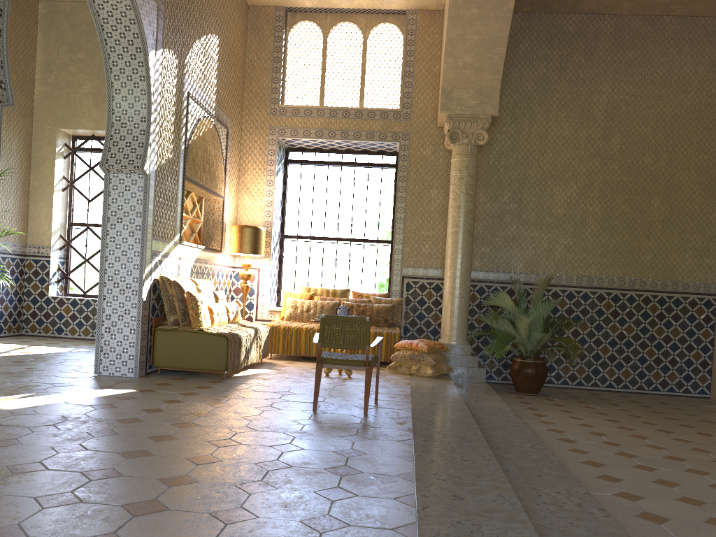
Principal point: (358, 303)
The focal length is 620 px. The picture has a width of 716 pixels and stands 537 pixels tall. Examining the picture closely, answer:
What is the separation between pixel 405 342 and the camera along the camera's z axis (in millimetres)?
11956

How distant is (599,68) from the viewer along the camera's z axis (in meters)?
13.7

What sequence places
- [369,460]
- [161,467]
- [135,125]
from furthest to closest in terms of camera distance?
[135,125]
[369,460]
[161,467]

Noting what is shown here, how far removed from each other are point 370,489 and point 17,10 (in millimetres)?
14489

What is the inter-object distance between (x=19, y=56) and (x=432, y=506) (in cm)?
1455

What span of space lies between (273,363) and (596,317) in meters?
7.20

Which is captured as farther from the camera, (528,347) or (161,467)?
(528,347)

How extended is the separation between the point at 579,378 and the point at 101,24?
11.5 m

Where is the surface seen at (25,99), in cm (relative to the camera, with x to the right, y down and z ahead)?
(-775, -474, 1443)

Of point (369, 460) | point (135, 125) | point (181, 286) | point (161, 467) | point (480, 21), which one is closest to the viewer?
point (161, 467)

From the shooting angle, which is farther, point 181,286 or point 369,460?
point 181,286

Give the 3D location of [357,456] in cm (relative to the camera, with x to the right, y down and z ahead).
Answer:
(0, 141, 569)

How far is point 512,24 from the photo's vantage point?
1386 centimetres

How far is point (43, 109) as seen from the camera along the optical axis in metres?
14.7

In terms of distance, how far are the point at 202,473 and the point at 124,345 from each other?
204 inches

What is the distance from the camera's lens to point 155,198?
9.77 meters

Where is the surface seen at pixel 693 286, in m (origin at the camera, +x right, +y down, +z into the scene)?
(7.39, -0.37, 13.62)

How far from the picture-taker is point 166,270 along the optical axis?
10.4 metres

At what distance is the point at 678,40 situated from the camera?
13.6 metres

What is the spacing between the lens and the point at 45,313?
1479 cm

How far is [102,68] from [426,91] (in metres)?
7.65

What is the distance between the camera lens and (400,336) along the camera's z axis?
1294 centimetres

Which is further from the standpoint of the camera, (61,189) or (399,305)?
(61,189)
